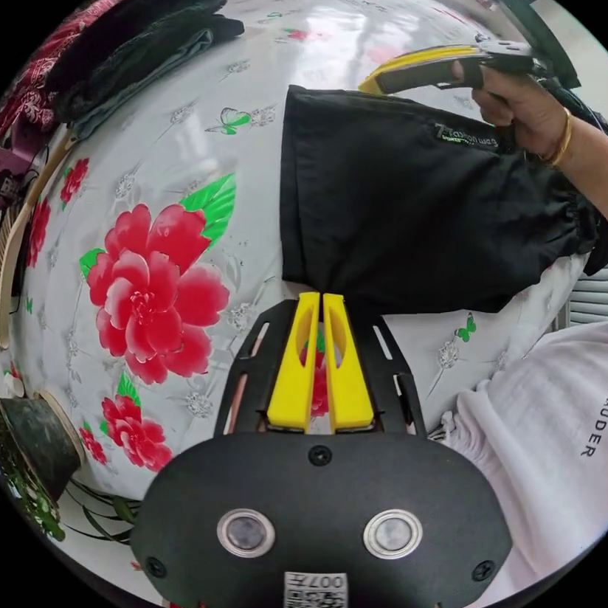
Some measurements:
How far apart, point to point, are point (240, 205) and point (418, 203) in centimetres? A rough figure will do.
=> 17
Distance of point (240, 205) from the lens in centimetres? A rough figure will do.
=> 17
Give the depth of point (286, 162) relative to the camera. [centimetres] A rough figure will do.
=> 17
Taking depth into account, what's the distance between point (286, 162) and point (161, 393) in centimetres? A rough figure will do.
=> 26
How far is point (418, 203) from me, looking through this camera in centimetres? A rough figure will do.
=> 17
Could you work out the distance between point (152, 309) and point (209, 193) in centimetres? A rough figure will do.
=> 12
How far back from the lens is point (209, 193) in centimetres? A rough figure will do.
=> 17
